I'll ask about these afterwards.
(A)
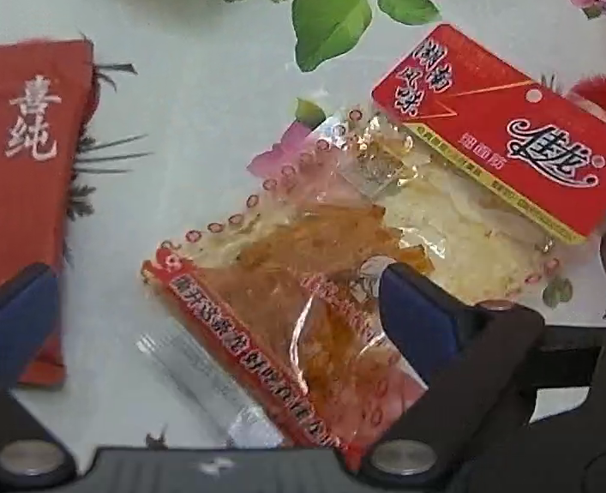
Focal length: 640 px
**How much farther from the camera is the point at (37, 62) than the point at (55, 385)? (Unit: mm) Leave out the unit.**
43

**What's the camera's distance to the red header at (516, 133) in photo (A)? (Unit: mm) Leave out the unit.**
221

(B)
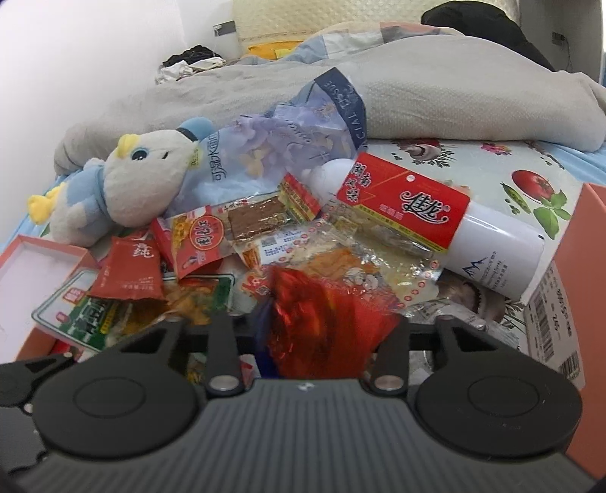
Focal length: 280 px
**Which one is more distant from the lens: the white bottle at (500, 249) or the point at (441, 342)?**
white bottle at (500, 249)

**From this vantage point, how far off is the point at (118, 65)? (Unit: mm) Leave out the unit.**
1082

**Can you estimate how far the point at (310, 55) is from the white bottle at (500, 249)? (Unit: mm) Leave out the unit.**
768

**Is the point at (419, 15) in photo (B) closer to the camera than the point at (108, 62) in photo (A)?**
No.

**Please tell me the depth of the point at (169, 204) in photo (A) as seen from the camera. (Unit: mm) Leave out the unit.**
230

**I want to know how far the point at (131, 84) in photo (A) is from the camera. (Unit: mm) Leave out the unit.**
253

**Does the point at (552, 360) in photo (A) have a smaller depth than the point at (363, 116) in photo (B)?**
Yes.

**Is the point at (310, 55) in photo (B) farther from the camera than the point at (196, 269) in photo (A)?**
Yes.

